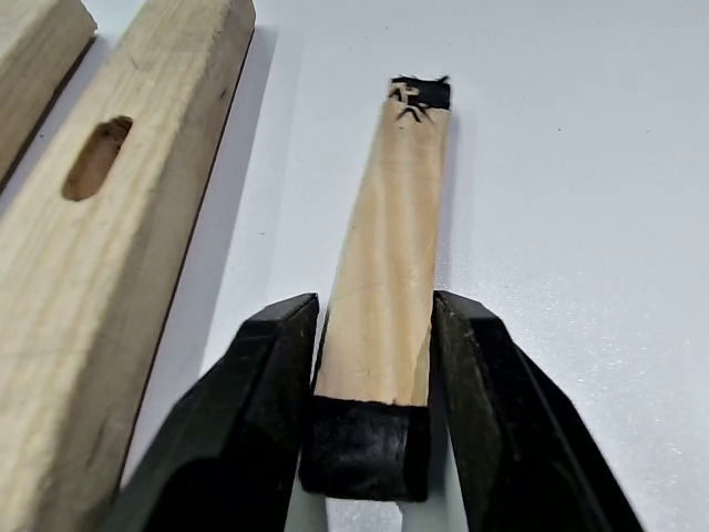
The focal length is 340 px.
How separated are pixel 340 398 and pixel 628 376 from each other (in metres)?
0.080

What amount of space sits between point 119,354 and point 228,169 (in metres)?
0.077

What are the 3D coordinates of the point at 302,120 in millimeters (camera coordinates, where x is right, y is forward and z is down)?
(-25, 139, -67)

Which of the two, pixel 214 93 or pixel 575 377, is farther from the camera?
pixel 214 93

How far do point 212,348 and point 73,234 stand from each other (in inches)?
1.89

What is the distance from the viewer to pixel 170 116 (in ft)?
0.373

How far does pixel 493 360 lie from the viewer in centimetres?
6.5

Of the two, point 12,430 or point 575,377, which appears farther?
point 575,377

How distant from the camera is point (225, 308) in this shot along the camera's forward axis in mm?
107

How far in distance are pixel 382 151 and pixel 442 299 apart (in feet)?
0.187

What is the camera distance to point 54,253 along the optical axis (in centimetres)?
8.8

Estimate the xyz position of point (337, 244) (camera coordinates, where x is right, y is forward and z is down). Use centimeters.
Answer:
(-0.9, 11.6, -1.4)

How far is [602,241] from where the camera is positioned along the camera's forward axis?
0.112 meters

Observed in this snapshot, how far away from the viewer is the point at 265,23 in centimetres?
16.9

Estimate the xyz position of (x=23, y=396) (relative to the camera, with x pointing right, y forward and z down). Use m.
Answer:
(-0.072, 0.070, 0.024)

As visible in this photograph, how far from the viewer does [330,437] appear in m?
0.078

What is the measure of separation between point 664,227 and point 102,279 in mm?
171

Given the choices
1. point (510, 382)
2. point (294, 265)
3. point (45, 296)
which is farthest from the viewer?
point (294, 265)

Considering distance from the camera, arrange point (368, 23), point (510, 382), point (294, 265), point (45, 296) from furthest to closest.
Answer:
point (368, 23) → point (294, 265) → point (45, 296) → point (510, 382)

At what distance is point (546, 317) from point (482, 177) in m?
0.054

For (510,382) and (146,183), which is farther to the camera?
(146,183)

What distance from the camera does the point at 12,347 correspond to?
0.247 feet

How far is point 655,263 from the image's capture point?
108mm
